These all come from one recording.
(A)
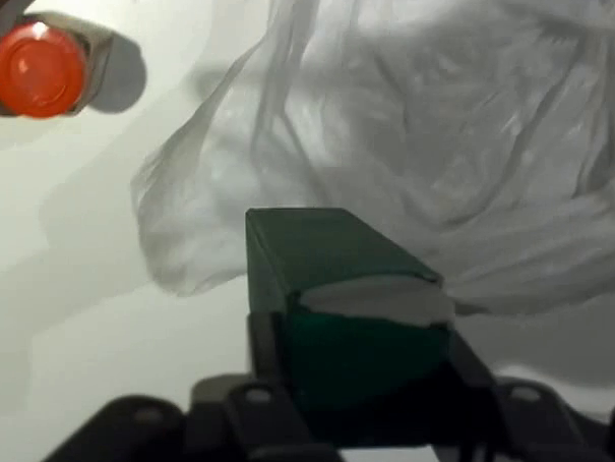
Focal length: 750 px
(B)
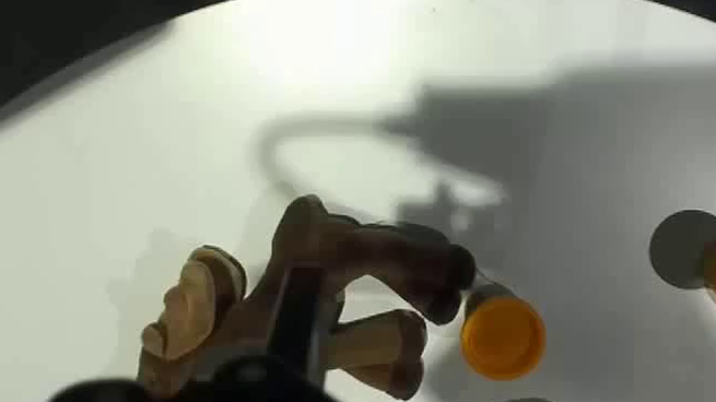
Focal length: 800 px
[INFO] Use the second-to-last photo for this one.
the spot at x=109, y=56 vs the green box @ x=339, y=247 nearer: The green box @ x=339, y=247
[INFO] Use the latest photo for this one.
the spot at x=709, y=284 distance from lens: 482 millimetres
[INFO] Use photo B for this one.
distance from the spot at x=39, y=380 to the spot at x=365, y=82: 299 millimetres
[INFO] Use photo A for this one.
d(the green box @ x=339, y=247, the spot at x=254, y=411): 73 millimetres
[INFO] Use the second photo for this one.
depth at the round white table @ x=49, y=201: 531 millimetres
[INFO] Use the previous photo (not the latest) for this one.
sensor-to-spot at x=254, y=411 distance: 121 millimetres
